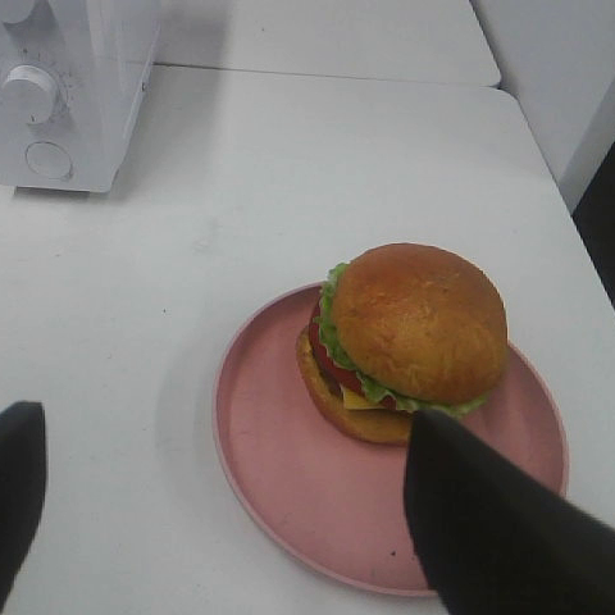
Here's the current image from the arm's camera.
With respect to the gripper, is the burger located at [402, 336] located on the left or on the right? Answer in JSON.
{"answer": "right"}
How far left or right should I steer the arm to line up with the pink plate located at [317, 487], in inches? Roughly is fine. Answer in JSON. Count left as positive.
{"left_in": -2}
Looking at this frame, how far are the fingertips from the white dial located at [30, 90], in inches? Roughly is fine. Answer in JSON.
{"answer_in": 15}
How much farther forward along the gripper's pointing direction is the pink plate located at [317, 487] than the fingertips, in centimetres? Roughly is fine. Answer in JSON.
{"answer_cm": 20}
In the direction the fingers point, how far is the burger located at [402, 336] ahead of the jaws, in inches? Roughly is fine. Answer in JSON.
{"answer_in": 8}
